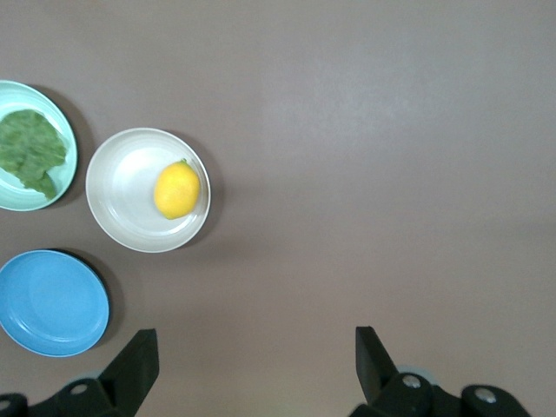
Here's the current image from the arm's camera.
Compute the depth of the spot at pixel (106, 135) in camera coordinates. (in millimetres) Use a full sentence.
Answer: The spot at pixel (106, 135) appears at a camera distance of 537 millimeters.
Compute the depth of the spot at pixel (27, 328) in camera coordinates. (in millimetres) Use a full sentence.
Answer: The spot at pixel (27, 328) appears at a camera distance of 596 millimeters.
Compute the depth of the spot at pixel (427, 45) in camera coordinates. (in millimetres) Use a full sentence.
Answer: The spot at pixel (427, 45) appears at a camera distance of 497 millimeters.
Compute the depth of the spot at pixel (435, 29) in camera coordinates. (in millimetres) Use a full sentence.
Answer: The spot at pixel (435, 29) appears at a camera distance of 492 millimeters.
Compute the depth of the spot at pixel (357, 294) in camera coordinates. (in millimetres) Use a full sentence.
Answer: The spot at pixel (357, 294) appears at a camera distance of 579 millimeters.
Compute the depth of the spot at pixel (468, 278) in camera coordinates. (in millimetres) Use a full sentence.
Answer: The spot at pixel (468, 278) appears at a camera distance of 567 millimeters.
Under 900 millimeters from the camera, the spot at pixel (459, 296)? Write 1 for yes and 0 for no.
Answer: 1
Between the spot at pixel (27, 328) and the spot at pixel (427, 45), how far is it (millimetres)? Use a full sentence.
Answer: Measured point to point, the spot at pixel (427, 45) and the spot at pixel (27, 328) are 820 millimeters apart.
